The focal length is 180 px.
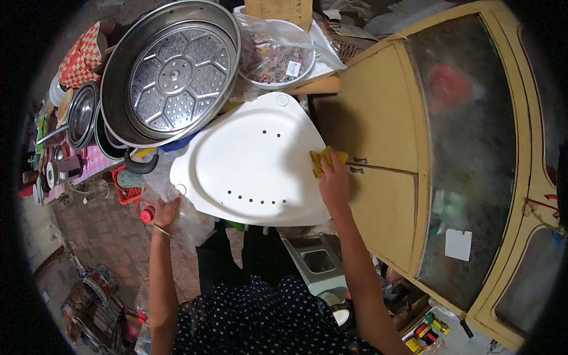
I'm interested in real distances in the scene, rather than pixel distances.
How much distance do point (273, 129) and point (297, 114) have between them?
0.247 feet

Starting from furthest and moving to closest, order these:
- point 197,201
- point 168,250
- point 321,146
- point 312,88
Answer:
point 312,88, point 321,146, point 197,201, point 168,250

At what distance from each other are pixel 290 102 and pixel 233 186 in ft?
0.868

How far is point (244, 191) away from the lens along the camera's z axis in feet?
1.564

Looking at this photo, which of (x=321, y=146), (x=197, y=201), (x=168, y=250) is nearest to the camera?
(x=168, y=250)

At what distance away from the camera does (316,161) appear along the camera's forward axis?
488mm

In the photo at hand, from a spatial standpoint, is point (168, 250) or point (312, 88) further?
point (312, 88)

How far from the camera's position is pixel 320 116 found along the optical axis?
989 mm

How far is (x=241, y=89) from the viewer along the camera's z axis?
1.174 ft

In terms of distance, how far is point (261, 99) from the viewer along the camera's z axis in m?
0.409

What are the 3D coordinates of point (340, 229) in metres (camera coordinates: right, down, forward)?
(0.101, 0.098, 0.394)

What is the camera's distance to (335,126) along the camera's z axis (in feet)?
2.909

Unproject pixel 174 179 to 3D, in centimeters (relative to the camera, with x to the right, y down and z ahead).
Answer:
(-30.4, -1.6, 38.0)

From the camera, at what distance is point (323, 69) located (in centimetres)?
44.6

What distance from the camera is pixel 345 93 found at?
76.2 centimetres

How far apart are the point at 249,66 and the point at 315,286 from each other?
38.53 inches

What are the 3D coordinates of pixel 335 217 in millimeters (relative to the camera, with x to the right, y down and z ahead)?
(91, 72, 408)

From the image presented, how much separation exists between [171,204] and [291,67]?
17.56 inches

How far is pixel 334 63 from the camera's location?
378mm

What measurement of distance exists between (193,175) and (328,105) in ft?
2.535

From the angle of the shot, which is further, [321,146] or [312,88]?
[312,88]

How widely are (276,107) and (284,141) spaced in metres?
0.095
